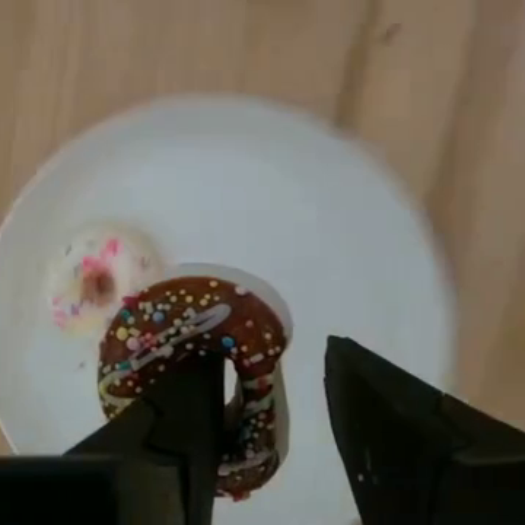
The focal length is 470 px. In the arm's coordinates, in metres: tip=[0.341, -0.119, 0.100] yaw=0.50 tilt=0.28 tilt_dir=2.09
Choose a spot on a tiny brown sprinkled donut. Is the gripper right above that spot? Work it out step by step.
Tiny brown sprinkled donut: at (180, 343)
Going straight down, the gripper lands at: (270, 349)
Gap right in the picture ≈ -0.019 m
Gap up in the picture ≈ 0.006 m
Picture right, in the arm's axes = (cos(yaw), sin(yaw)) = (cos(0.50), sin(0.50)) = (0.878, 0.479)
Picture up, in the arm's axes = (-sin(yaw), cos(yaw)) = (-0.479, 0.878)
Move = gap right * picture right + gap up * picture up = -0.019 * (0.878, 0.479) + 0.006 * (-0.479, 0.878) = (-0.020, -0.004) m
Target = tip + move = (0.341, -0.119) + (-0.020, -0.004) = (0.321, -0.123) m
Distance to move = sqrt((-0.020)^2 + (-0.004)^2) = 0.02040 m
Lined up (within 0.02 m)? 0.02040 >= 0.02, so no
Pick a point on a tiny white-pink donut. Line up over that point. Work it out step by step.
Tiny white-pink donut: at (95, 277)
Going straight down, the gripper lands at: (270, 349)
Gap right in the picture ≈ -0.068 m
Gap up in the picture ≈ 0.009 m
Picture right, in the arm's axes = (cos(yaw), sin(yaw)) = (cos(0.50), sin(0.50)) = (0.878, 0.479)
Picture up, in the arm's axes = (-sin(yaw), cos(yaw)) = (-0.479, 0.878)
Move = gap right * picture right + gap up * picture up = -0.068 * (0.878, 0.479) + 0.009 * (-0.479, 0.878) = (-0.064, -0.025) m
Target = tip + move = (0.341, -0.119) + (-0.064, -0.025) = (0.277, -0.144) m
Distance to move = sqrt((-0.064)^2 + (-0.025)^2) = 0.069 m
Already lined up (within 0.02 m)? 0.069 >= 0.02, so no
